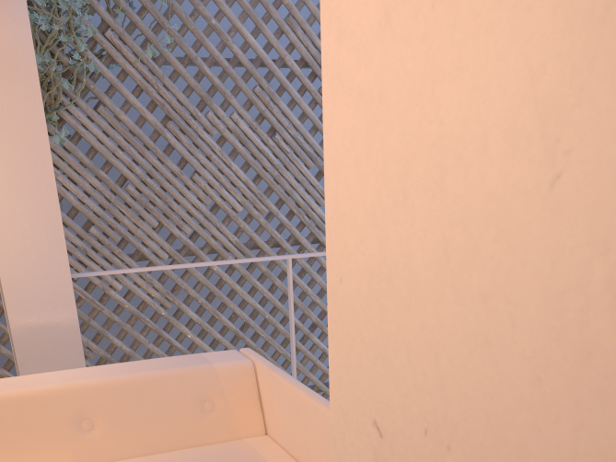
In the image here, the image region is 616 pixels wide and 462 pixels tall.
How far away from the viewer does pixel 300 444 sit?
1.38 meters

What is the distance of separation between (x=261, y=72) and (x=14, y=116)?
342 cm

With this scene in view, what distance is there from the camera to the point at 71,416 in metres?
1.43

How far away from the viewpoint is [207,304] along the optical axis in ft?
12.0

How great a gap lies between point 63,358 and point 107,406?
0.39 meters

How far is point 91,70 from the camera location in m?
3.33

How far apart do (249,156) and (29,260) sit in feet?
6.70

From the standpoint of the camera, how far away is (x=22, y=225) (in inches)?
68.9

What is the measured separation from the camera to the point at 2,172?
1.73 m

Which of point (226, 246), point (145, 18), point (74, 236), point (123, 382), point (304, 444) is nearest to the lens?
point (304, 444)

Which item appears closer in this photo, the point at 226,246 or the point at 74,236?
the point at 74,236

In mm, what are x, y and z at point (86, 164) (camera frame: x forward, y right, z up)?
(3382, -908, 242)

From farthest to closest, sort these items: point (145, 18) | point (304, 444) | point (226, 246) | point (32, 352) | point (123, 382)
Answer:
point (145, 18) > point (226, 246) > point (32, 352) > point (123, 382) > point (304, 444)

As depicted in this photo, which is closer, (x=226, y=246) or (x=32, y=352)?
(x=32, y=352)

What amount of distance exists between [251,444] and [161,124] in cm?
227

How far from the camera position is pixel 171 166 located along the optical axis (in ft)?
11.7

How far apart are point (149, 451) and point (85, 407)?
5.8 inches

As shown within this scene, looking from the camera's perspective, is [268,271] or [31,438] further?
[268,271]

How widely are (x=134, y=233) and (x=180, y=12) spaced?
2.90 feet

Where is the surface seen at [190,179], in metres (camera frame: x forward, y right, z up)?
(3.60, -0.52, 0.20)

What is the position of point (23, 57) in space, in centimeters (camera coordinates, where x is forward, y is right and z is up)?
(174, -57, 32)

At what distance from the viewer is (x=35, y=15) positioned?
3068 millimetres

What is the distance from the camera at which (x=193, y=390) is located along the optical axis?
1524 millimetres
